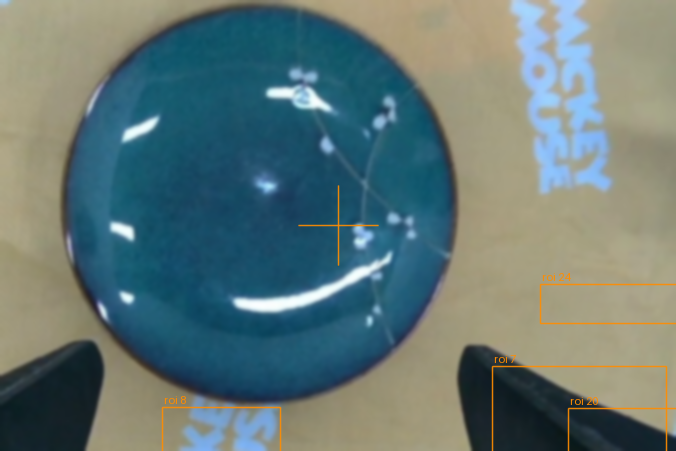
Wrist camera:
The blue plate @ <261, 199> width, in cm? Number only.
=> 21.1
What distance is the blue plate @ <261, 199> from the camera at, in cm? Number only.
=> 34.2
